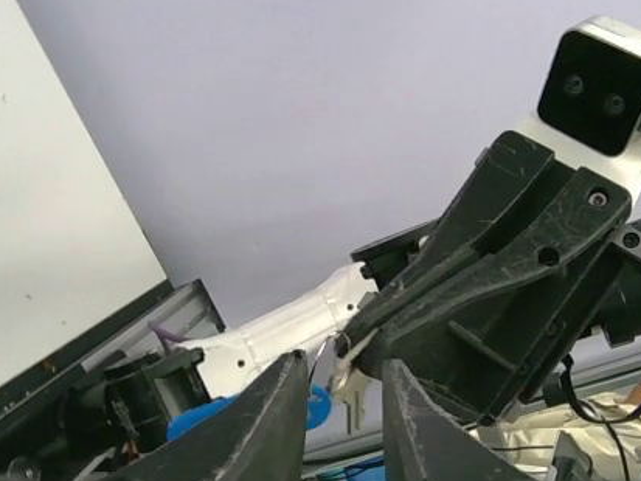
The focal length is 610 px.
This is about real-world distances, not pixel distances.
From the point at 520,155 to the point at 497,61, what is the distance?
0.497m

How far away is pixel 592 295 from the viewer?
228 millimetres

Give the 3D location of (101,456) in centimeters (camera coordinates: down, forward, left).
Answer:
(20.0, 56.0, 20.2)

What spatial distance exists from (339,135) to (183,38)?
0.217 meters

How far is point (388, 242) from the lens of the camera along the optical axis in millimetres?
618

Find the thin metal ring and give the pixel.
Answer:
[331,366]

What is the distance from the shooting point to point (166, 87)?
77.8 centimetres

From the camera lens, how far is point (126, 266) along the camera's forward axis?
734 millimetres

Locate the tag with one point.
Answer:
[317, 407]

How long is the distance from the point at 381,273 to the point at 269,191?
24.4 centimetres

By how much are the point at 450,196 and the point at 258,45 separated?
28.6 cm

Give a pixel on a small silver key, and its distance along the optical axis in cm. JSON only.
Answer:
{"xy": [354, 402], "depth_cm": 18.4}

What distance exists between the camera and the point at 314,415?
16.2cm

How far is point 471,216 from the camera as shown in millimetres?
215

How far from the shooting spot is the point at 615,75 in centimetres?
22.7

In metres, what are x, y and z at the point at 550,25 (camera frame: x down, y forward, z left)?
(-0.230, 0.659, -0.247)

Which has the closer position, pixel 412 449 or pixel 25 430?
pixel 412 449

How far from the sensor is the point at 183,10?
749 millimetres

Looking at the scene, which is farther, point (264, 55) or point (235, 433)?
point (264, 55)

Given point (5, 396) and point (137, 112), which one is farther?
point (137, 112)
